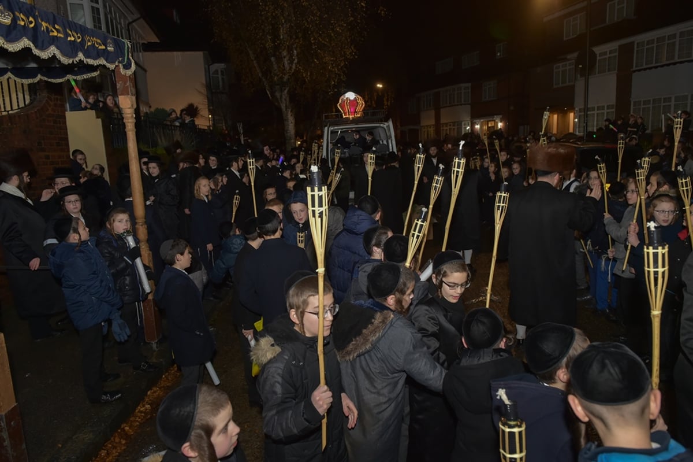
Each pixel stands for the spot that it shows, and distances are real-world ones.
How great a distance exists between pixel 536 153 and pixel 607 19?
32.4m

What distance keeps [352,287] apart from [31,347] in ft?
16.3

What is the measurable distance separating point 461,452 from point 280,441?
1.03m

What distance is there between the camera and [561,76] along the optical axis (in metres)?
34.2

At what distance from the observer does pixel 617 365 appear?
170 cm

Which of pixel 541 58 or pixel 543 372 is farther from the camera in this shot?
pixel 541 58

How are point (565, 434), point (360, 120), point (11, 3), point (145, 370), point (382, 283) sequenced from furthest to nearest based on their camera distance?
1. point (360, 120)
2. point (145, 370)
3. point (11, 3)
4. point (382, 283)
5. point (565, 434)

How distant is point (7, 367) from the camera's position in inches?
142

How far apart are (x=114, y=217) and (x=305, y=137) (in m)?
30.2

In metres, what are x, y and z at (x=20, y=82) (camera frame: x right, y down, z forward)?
(-6.19, -2.81, 9.52)

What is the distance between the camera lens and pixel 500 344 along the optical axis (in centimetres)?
282

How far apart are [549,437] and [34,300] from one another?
6.56 metres

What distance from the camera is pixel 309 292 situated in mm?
2844

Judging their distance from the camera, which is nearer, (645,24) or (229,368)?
(229,368)

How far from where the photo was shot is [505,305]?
25.0ft

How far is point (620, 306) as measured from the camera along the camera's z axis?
20.6 ft

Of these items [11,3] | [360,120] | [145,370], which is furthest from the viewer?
[360,120]

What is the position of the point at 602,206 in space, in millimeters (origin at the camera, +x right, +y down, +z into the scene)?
(3535, -336, 6938)

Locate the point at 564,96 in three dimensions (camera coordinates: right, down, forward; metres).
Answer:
(14.81, -9.14, 34.06)

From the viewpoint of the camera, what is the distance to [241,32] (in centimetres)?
2277

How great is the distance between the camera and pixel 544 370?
239cm

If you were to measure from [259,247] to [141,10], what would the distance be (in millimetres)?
28783

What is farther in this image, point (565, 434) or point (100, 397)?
point (100, 397)
